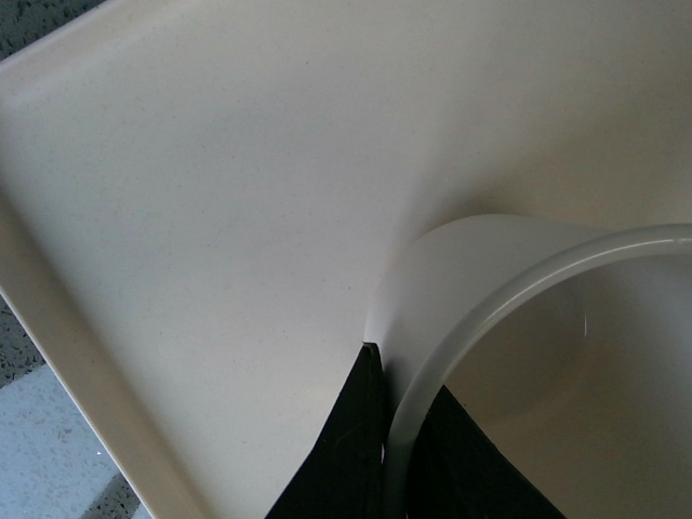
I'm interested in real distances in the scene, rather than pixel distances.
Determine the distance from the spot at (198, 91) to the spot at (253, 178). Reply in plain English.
A string stretched from the spot at (198, 91) to the spot at (253, 178) would measure 0.037 m.
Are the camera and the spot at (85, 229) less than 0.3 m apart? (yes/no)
Yes
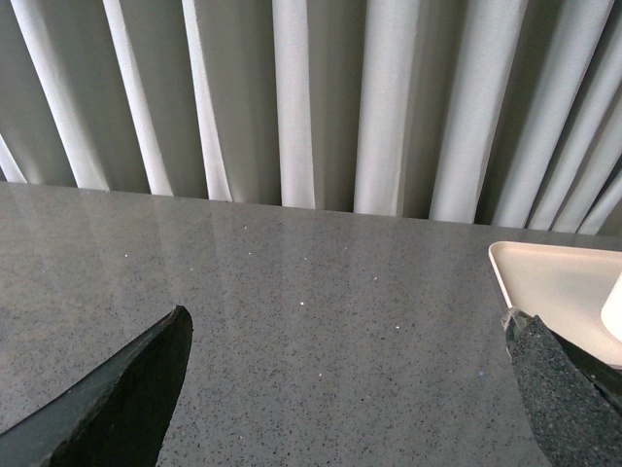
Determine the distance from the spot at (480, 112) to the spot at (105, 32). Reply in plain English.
A string stretched from the spot at (480, 112) to the spot at (105, 32) would measure 0.596 m.
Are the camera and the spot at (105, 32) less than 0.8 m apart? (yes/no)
Yes
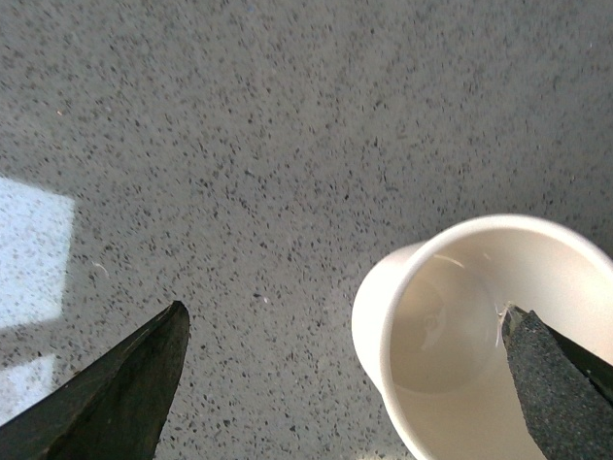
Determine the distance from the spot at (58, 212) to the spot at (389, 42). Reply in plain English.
A string stretched from the spot at (58, 212) to the spot at (389, 42) would measure 0.209 m.
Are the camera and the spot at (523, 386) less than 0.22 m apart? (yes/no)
Yes
